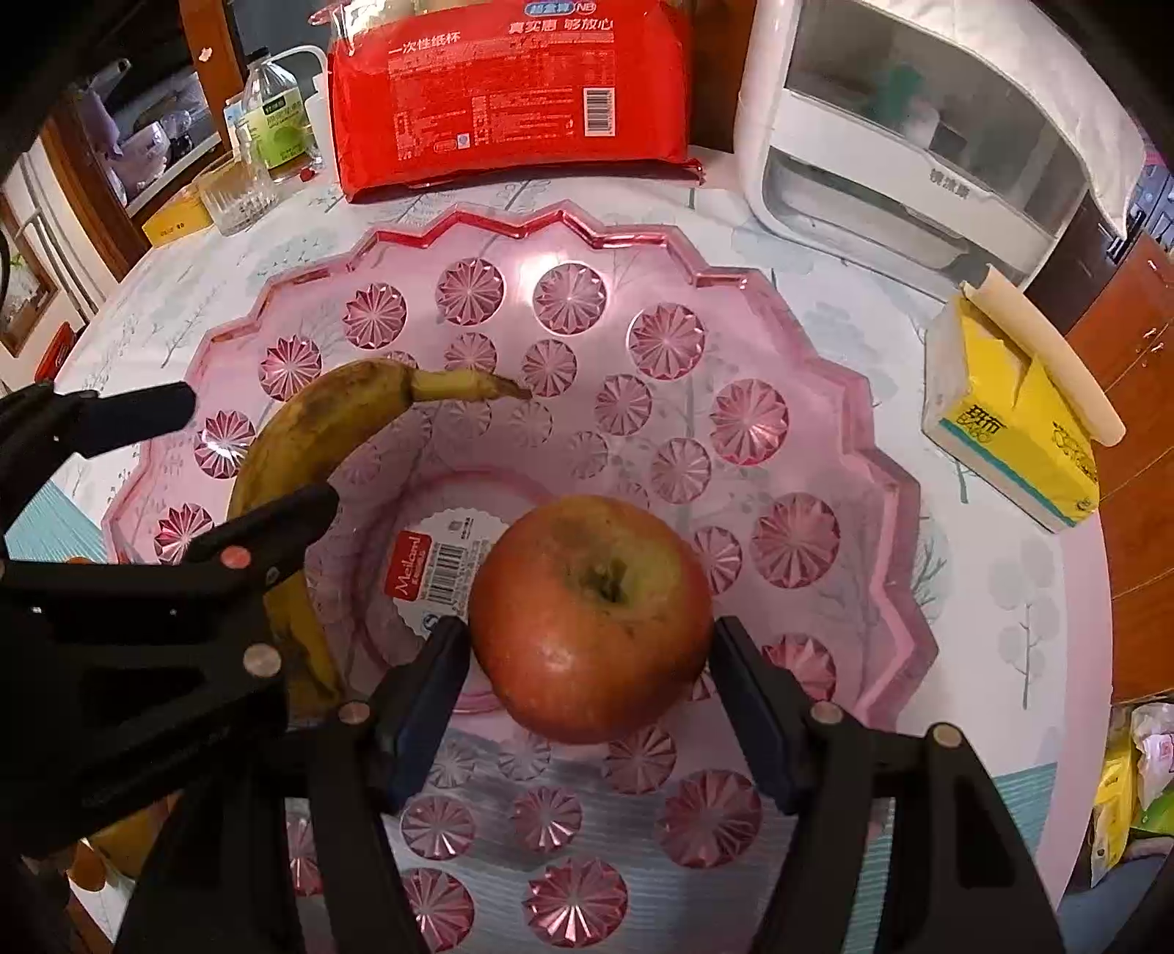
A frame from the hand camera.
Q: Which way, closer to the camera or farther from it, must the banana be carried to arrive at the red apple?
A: closer
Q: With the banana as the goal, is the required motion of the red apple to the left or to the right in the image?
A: left
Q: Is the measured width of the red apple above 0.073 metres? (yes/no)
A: no
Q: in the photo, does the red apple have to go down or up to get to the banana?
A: up
